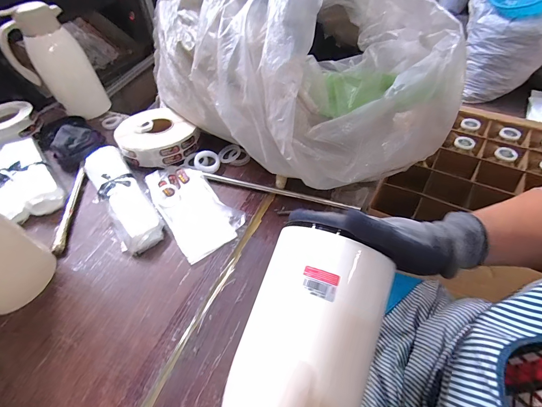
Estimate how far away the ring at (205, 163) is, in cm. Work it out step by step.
Opposite edges: (193, 162), (220, 162)
Actual span ≈ 6.6 cm
Span in the image = 220 - 193 = 27 px
Focal length ≈ 290 px
Distance from the camera = focal length · actual span / span in the image = 290 · 6.6 / 27 = 70.9 cm
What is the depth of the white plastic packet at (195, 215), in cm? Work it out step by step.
Opposite edges: (157, 170), (210, 254)
Actual span ≈ 21.5 cm
Span in the image = √((210 - 157)² + (254 - 170)²) = 99 px
Distance from the camera = focal length · actual span / span in the image = 290 · 21.5 / 99 = 63.0 cm
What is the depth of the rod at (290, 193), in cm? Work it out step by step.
Opposite edges: (203, 175), (360, 209)
Actual span ≈ 35.3 cm
Span in the image = √((360 - 203)² + (209 - 175)²) = 161 px
Distance from the camera = focal length · actual span / span in the image = 290 · 35.3 / 161 = 63.6 cm
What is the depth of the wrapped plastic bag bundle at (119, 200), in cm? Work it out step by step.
Opposite edges: (100, 147), (149, 248)
Actual span ≈ 24.7 cm
Span in the image = √((149 - 100)² + (248 - 147)²) = 112 px
Distance from the camera = focal length · actual span / span in the image = 290 · 24.7 / 112 = 64.0 cm
